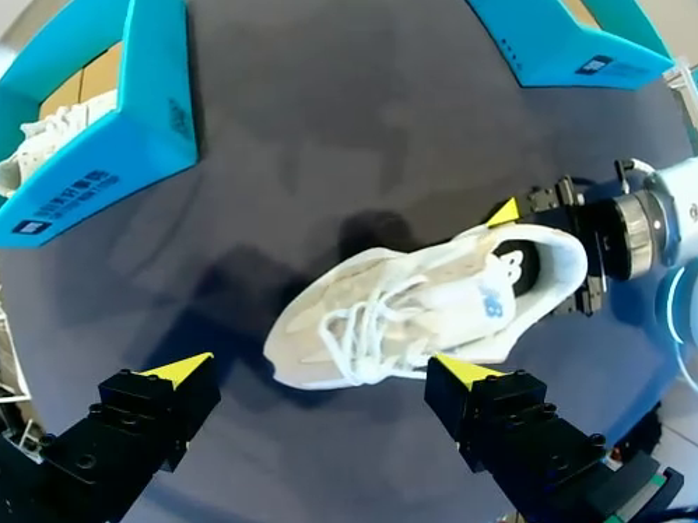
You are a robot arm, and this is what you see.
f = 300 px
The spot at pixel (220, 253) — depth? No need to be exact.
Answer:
29 centimetres
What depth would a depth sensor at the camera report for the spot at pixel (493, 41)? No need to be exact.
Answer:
28 centimetres
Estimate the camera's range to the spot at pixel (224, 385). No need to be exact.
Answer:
29 centimetres
